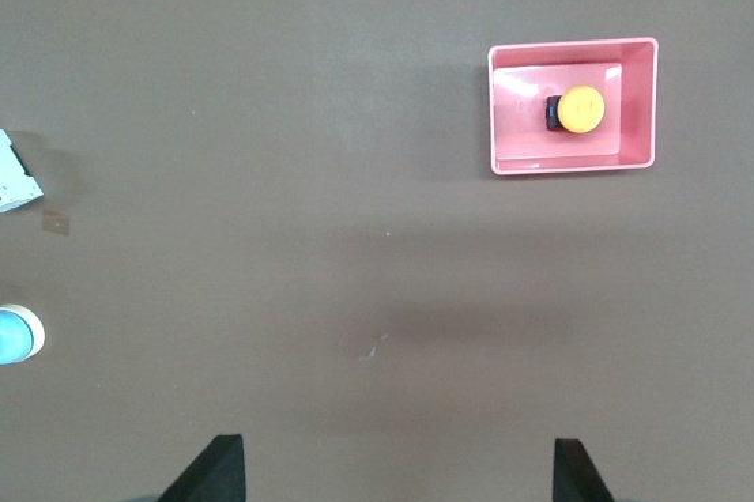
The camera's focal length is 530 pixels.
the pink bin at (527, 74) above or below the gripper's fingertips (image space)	Above
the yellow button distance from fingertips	36 cm
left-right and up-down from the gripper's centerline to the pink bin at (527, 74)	Right by 10 cm; up by 20 cm
